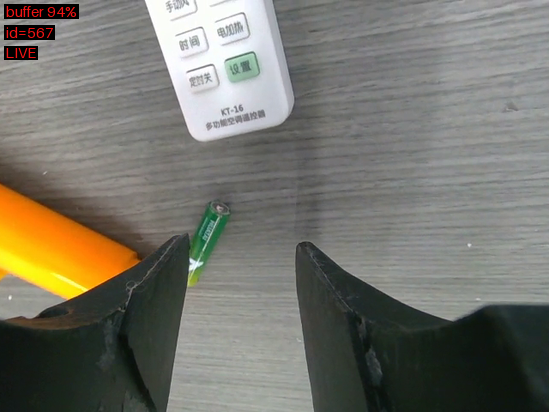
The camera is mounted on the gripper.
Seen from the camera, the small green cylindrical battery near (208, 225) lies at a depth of 15.3cm.
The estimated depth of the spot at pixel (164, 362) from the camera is 10.5cm.
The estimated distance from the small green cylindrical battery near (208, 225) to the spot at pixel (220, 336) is 6.9cm.
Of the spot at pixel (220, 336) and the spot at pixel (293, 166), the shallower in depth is the spot at pixel (293, 166).
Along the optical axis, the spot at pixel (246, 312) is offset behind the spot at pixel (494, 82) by 5.7cm.
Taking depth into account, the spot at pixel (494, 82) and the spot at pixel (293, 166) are 7.0cm apart.
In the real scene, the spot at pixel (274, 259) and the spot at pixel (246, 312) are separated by 3.5cm, point to point.
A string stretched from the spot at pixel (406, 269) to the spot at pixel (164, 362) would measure 10.1cm.
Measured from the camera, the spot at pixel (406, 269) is 15.5cm away.
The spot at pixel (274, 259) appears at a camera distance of 16.3cm.
